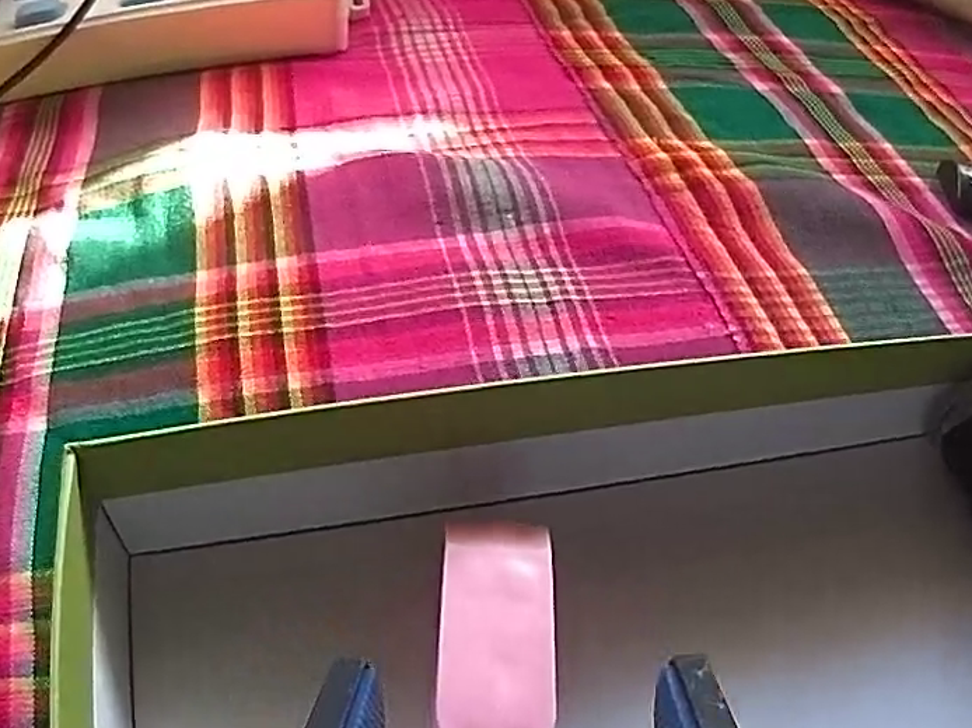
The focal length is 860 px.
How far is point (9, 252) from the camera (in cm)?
20.5
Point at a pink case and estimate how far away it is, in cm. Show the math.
Location: (496, 612)
Edges: (437, 670), (556, 676)
Size in pixels = √((556 − 437)² + (676 − 670)²) = 119 px
True size ≈ 1.8 cm
Depth = focal length × true size / size in pixels = 860 × 1.8 / 119 = 13.0 cm
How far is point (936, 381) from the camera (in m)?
0.17
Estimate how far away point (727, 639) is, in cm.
15.8
